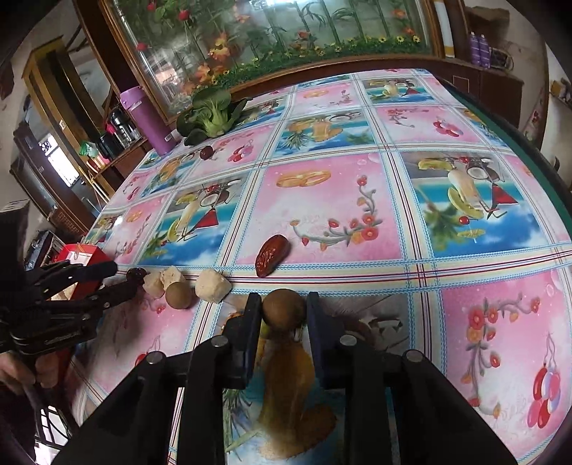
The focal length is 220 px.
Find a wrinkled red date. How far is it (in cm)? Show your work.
Location: (271, 255)
Edge pixels: (255, 271), (286, 238)
Apparent size = sqrt((286 - 255)**2 + (271 - 238)**2) = 45 px
Real size ~ 3.1 cm
Depth = focal length * real size / apparent size = 220 * 3.1 / 45 = 15.2 cm
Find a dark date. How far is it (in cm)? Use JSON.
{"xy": [137, 274], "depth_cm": 18.6}
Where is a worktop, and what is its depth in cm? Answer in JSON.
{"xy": [464, 322], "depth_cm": 8.6}
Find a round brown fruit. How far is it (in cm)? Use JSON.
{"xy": [284, 308], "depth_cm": 11.2}
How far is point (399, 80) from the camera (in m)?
0.313
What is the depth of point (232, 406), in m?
0.100
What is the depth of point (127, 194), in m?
0.413
